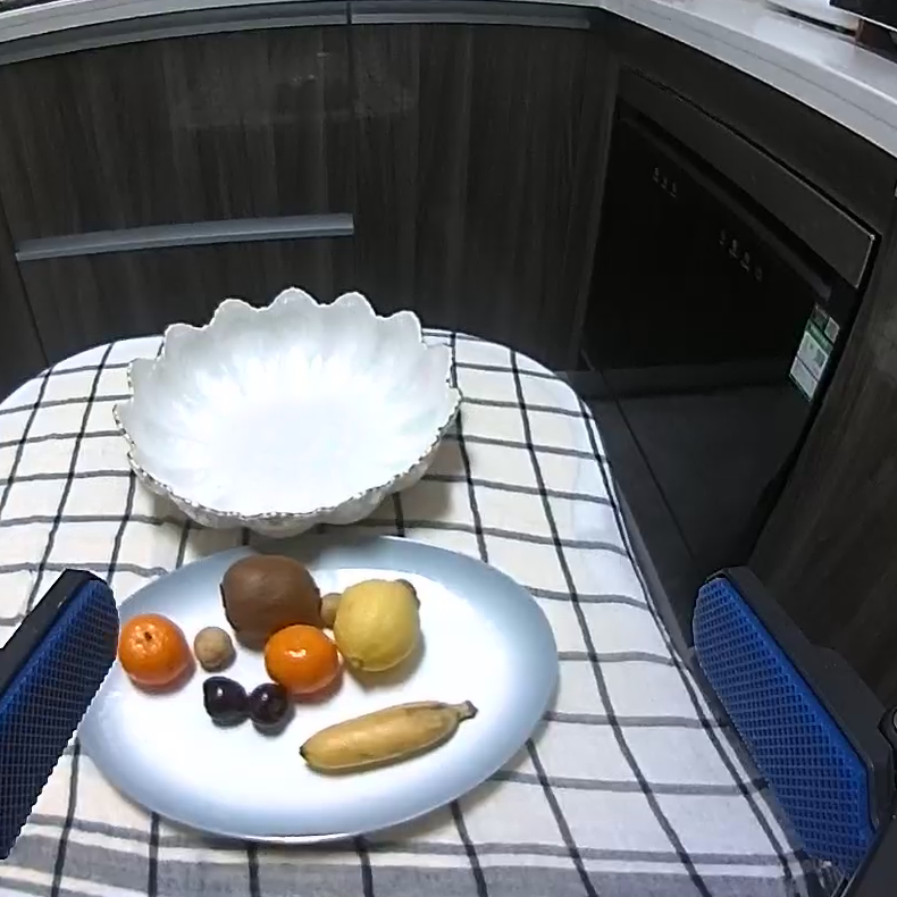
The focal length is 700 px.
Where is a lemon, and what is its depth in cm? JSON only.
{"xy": [378, 623], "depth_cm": 40.4}
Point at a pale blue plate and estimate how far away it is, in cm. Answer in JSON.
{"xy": [508, 677], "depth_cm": 41.8}
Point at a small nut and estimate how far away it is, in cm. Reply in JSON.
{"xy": [210, 650], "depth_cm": 41.7}
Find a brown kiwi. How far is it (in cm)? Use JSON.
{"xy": [268, 596], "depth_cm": 42.4}
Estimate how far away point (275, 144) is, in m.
1.020
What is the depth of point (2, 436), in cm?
60.7
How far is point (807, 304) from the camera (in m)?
0.575
